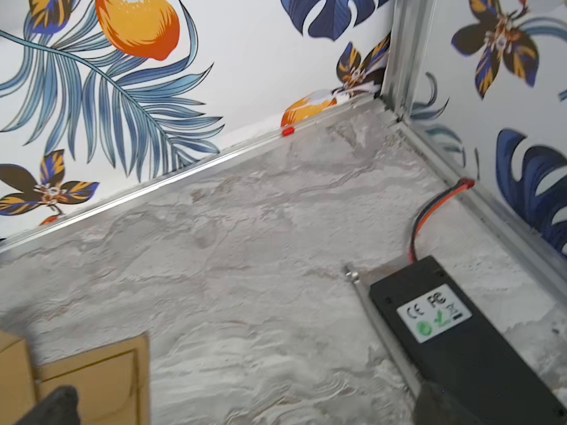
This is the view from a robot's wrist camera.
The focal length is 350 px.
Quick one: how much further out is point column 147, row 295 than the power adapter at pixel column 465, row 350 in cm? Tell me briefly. 8.0 cm, approximately.
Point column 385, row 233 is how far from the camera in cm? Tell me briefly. Close to 39.0 cm.
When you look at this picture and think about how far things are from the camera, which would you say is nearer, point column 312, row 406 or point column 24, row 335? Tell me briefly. Point column 312, row 406 is in front.
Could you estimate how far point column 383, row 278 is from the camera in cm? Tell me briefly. About 35.7 cm.
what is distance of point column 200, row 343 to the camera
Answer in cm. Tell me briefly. Around 33.5 cm.
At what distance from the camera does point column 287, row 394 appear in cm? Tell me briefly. I'd say 30.5 cm.
